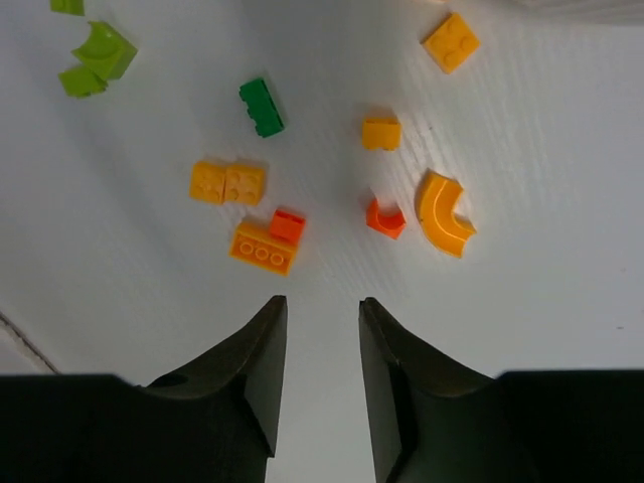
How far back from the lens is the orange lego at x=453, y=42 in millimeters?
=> 155 mm
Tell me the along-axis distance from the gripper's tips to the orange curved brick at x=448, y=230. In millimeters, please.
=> 49 mm
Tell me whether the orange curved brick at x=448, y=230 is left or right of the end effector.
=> right
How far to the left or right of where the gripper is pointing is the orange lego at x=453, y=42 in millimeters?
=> right 53 mm
